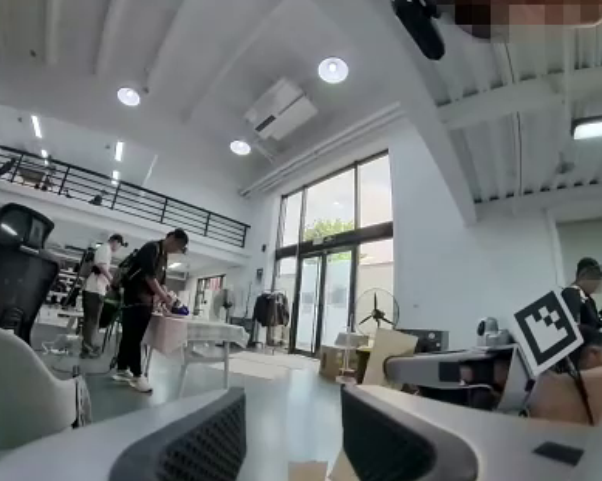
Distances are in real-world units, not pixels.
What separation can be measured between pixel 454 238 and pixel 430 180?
1.06 m

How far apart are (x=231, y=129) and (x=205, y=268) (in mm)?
4086

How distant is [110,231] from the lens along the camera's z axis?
4279mm

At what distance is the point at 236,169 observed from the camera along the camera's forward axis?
6931 mm

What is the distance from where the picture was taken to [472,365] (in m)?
0.17

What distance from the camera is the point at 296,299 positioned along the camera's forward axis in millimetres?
5228

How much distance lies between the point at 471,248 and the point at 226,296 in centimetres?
504.4

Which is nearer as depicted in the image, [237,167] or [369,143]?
[369,143]

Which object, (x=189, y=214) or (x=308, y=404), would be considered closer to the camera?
(x=308, y=404)

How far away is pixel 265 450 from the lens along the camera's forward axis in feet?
3.42

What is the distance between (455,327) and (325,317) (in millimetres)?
2477

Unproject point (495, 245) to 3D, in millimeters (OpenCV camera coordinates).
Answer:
(2595, -19, 2649)

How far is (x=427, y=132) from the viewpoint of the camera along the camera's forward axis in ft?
5.57

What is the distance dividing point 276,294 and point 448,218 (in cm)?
369.8

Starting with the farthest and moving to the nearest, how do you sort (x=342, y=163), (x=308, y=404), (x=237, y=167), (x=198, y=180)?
(x=237, y=167)
(x=198, y=180)
(x=342, y=163)
(x=308, y=404)

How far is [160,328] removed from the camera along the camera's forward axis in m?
1.79

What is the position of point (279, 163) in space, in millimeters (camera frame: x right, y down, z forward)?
(-560, -2070, 6169)

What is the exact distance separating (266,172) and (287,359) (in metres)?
5.00

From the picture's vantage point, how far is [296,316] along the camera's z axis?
510.7 centimetres

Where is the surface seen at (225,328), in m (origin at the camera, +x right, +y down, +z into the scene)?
(-0.630, 0.723, 1.780)

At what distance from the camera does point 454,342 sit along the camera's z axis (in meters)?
2.63

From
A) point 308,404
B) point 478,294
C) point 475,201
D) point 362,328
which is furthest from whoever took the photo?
point 362,328

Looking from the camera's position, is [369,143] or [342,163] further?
[342,163]
